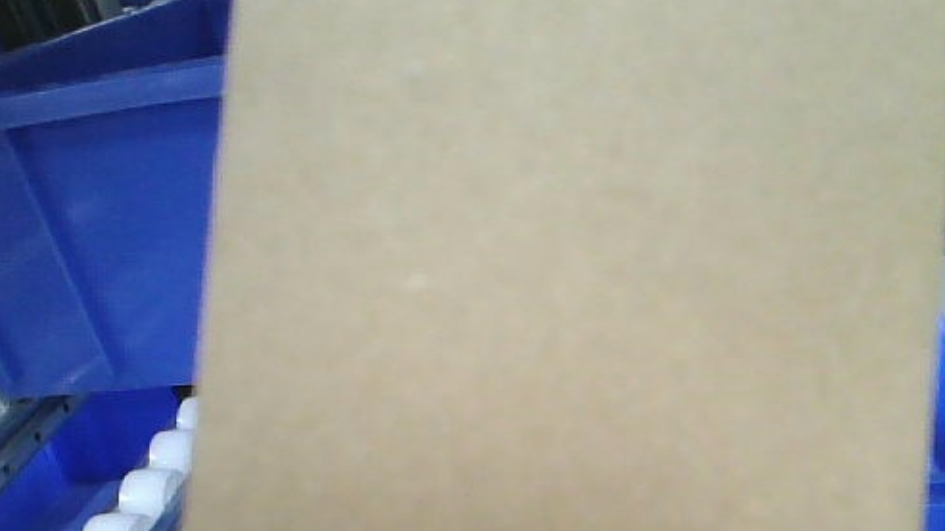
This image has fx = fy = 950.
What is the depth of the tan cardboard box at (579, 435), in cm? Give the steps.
Actual size ≈ 5.5 cm
Endpoints: (205, 404), (922, 465)
Size in the image = √((922 − 205)² + (465 − 404)²) = 720 px
Distance from the camera = focal length × actual size / size in the image = 950 × 5.5 / 720 = 7.3 cm
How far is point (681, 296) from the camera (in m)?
0.071
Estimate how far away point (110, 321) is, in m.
0.529
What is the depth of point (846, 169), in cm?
7.1
